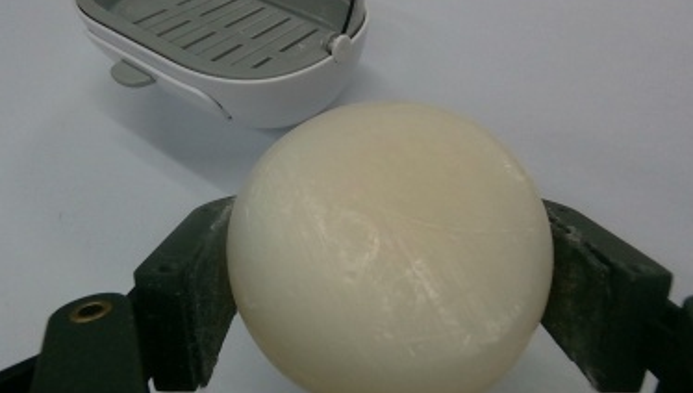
Okay, the point at (669, 197) versus the point at (32, 190): which one's closer to the camera? The point at (669, 197)
Is the distance from the camera to the point at (47, 56) greater than the distance to the point at (684, 65)? Yes
Quick one: depth of the point at (189, 12)? Roughly is fine. About 19 centimetres
Camera-to-point at (440, 91) range? Roughly is fine. About 19 centimetres
Estimate the distance that separates the point at (556, 110) and the point at (440, 91). Roughly is fine. About 5 centimetres
Can you tell how far the point at (556, 110) is from the camera? Roughly is fine. About 18 centimetres
Distance of the point at (32, 190) relative to the point at (684, 65)? Roughly is fine. About 31 centimetres
